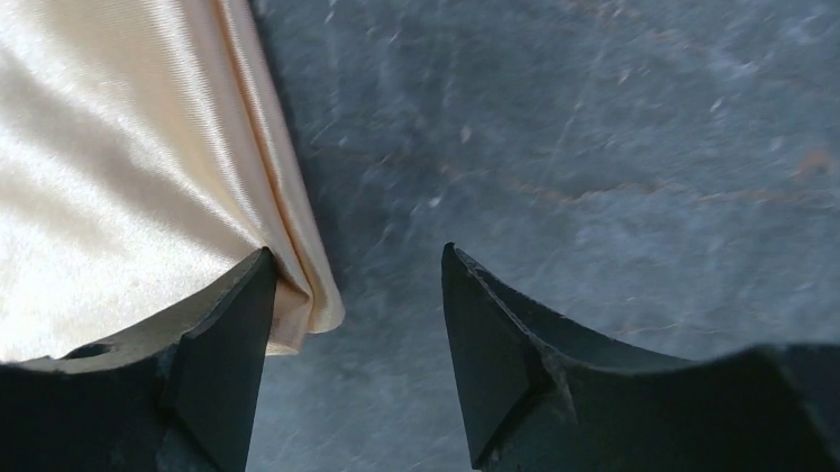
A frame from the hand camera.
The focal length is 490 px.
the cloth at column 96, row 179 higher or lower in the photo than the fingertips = higher
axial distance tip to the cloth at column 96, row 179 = 1.1 cm
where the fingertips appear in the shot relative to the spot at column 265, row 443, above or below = above
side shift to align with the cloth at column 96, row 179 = 7.4 cm to the left
